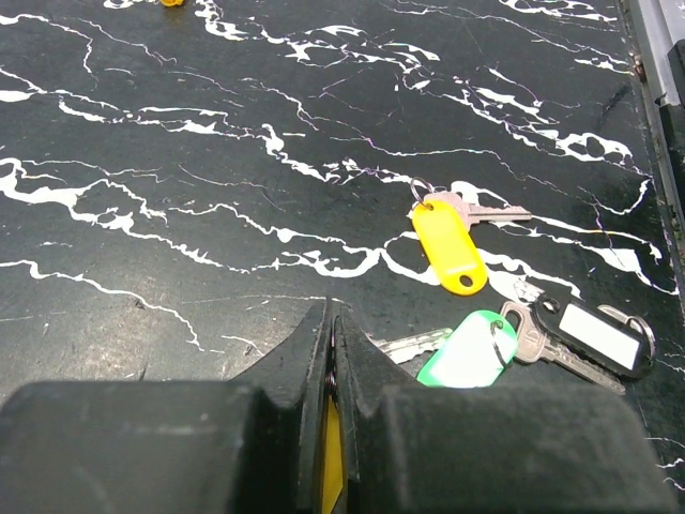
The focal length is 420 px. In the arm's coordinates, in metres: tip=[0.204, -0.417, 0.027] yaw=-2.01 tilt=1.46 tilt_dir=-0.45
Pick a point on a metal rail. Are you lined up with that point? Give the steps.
Metal rail: at (664, 64)
Where the gripper would land, going straight down: (326, 328)
Gap right in the image ~ 0.235 m
Gap up in the image ~ 0.213 m
Image right, in the arm's axes = (cos(yaw), sin(yaw)) = (cos(-2.01), sin(-2.01)) = (-0.425, -0.905)
Image up, in the arm's axes = (-sin(yaw), cos(yaw)) = (0.905, -0.425)
Move = gap right * image right + gap up * image up = 0.235 * (-0.425, -0.905) + 0.213 * (0.905, -0.425) = (0.093, -0.303) m
New position = tip + move = (0.204, -0.417) + (0.093, -0.303) = (0.297, -0.720) m
Length of the move = sqrt(0.093**2 + (-0.303)**2) = 0.317 m
Lined up (within 0.02 m)? 0.317 >= 0.02, so no
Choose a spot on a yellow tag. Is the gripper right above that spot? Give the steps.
Yellow tag: at (450, 250)
Where the gripper would land, going straight down: (326, 328)
Gap right in the image ~ 0.052 m
Gap up in the image ~ 0.037 m
Image right, in the arm's axes = (cos(yaw), sin(yaw)) = (cos(-2.01), sin(-2.01)) = (-0.425, -0.905)
Image up, in the arm's axes = (-sin(yaw), cos(yaw)) = (0.905, -0.425)
Move = gap right * image right + gap up * image up = 0.052 * (-0.425, -0.905) + 0.037 * (0.905, -0.425) = (0.011, -0.063) m
New position = tip + move = (0.204, -0.417) + (0.011, -0.063) = (0.215, -0.480) m
Length of the move = sqrt(0.011**2 + (-0.063)**2) = 0.064 m
Lined up (within 0.02 m)? 0.064 >= 0.02, so no
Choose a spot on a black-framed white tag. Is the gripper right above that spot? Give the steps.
Black-framed white tag: at (591, 333)
Where the gripper would land, going straight down: (326, 328)
Gap right in the image ~ 0.105 m
Gap up in the image ~ 0.001 m
Image right, in the arm's axes = (cos(yaw), sin(yaw)) = (cos(-2.01), sin(-2.01)) = (-0.425, -0.905)
Image up, in the arm's axes = (-sin(yaw), cos(yaw)) = (0.905, -0.425)
Move = gap right * image right + gap up * image up = 0.105 * (-0.425, -0.905) + 0.001 * (0.905, -0.425) = (-0.044, -0.095) m
New position = tip + move = (0.204, -0.417) + (-0.044, -0.095) = (0.160, -0.512) m
Length of the move = sqrt((-0.044)**2 + (-0.095)**2) = 0.105 m
Lined up (within 0.02 m)? 0.105 >= 0.02, so no
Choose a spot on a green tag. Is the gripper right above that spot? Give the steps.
Green tag: at (468, 349)
Where the gripper would land, going straight down: (326, 328)
Gap right in the image ~ 0.053 m
Gap up in the image ~ -0.008 m
Image right, in the arm's axes = (cos(yaw), sin(yaw)) = (cos(-2.01), sin(-2.01)) = (-0.425, -0.905)
Image up, in the arm's axes = (-sin(yaw), cos(yaw)) = (0.905, -0.425)
Move = gap right * image right + gap up * image up = 0.053 * (-0.425, -0.905) + (-0.008) * (0.905, -0.425) = (-0.030, -0.045) m
New position = tip + move = (0.204, -0.417) + (-0.030, -0.045) = (0.174, -0.462) m
Length of the move = sqrt((-0.030)**2 + (-0.045)**2) = 0.054 m
Lined up (within 0.02 m)? 0.054 >= 0.02, so no
